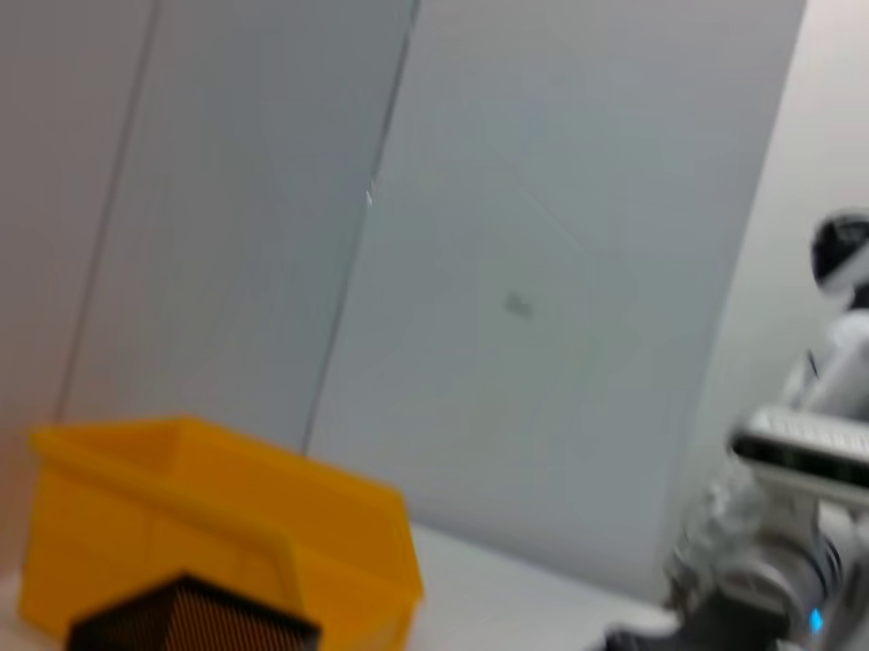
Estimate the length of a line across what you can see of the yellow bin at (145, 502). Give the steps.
True size ≈ 22.9 cm
Edges: (32, 524), (412, 542)
Apparent size = √((412 - 32)² + (542 - 524)²) = 380 px
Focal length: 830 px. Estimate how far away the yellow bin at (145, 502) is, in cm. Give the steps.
Depth = focal length × true size / apparent size = 830 × 22.9 / 380 = 50.0 cm
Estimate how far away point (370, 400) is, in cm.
94.6
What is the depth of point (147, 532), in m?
0.461
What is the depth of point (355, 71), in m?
0.831
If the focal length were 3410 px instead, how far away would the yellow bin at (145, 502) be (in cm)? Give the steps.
Depth = focal length × true size / apparent size = 3410 × 22.9 / 380 = 205.5 cm
